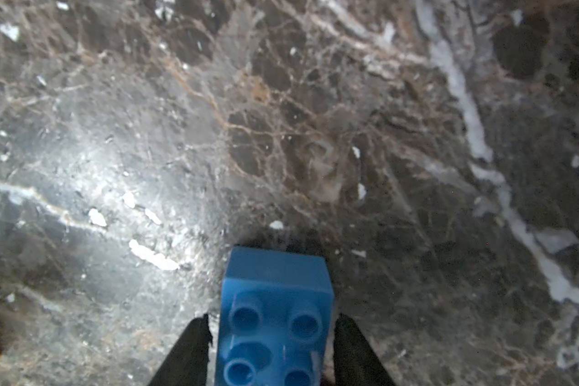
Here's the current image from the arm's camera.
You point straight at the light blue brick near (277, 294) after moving 0.3 cm to the right and 1.8 cm up.
